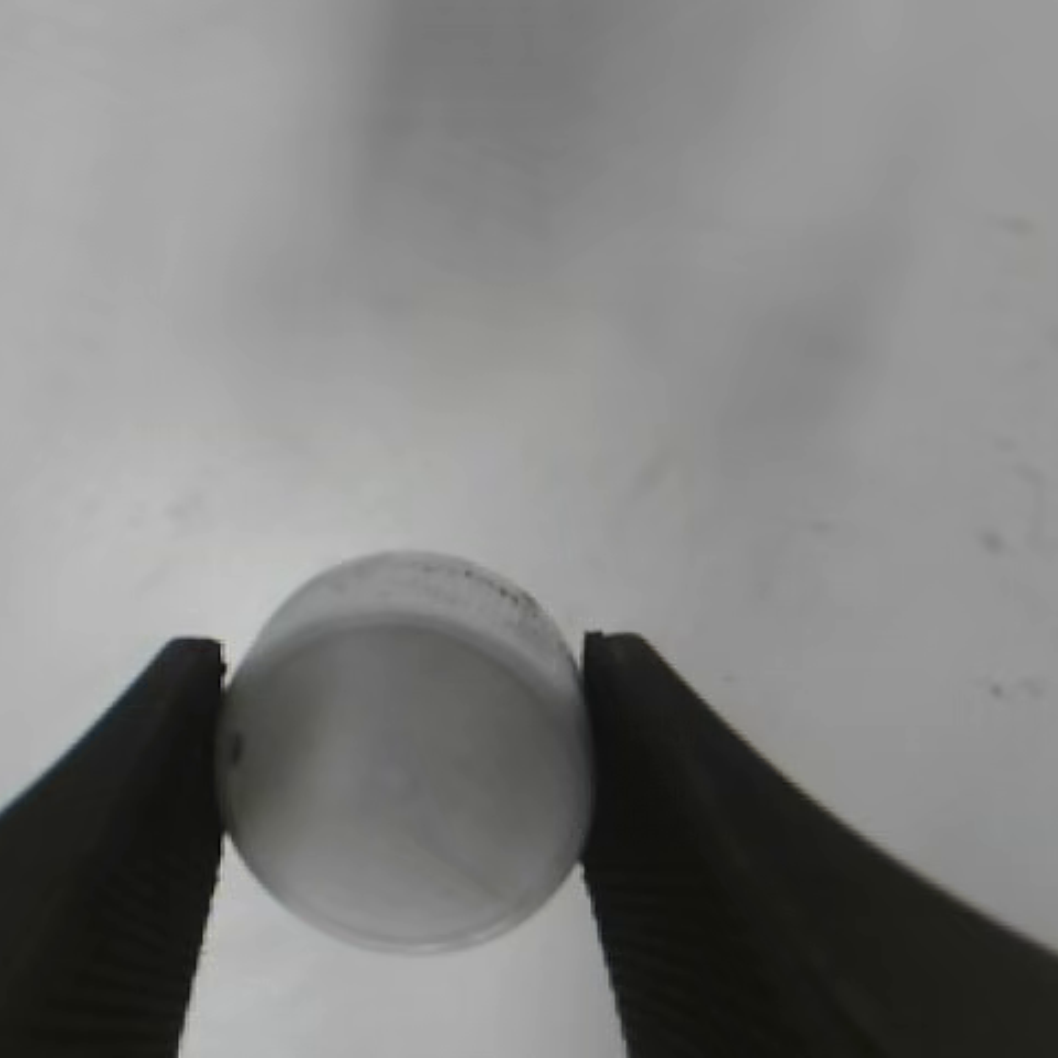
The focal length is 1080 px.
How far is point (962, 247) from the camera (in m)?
0.196
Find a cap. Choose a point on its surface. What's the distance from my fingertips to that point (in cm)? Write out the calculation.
Where the fingertips would meet: pixel (407, 715), depth ~ 12.1 cm
Cap: pixel (406, 750), depth ~ 10.5 cm
Ahead = object depth - fingertip depth = 10.5 - 12.1 = -1.6 cm
Right of the fingertips ~ 0.0 cm
Down from the fingertips ~ 0.0 cm
Straight-line distance = sqrt(ahead**2 + right**2 + down**2) = sqrt((-1.6)**2 + 0.0**2 + 0.0**2) = 1.6 cm
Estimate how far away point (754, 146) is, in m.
0.191
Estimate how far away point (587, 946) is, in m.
0.232
